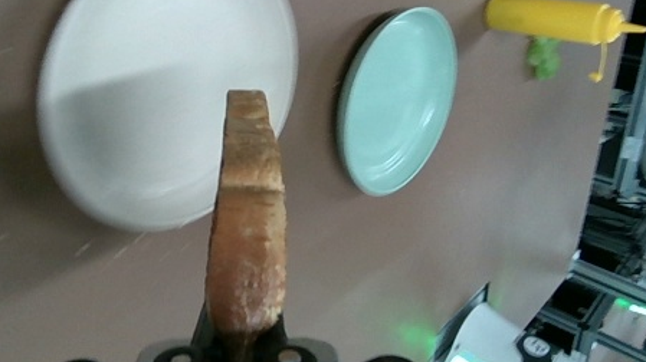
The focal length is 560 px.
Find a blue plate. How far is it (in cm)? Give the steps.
Pixel: (397, 91)
Edge pixels: (365, 191), (426, 7)
Size in the image = √((426 - 365)² + (191 - 7)²) = 194 px
Physical size ≈ 20.2 cm
Distance = focal length × physical size / size in the image = 560 × 20.2 / 194 = 58.3 cm
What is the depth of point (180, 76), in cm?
38.2
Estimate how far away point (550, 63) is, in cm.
92.7
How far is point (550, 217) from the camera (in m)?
1.222
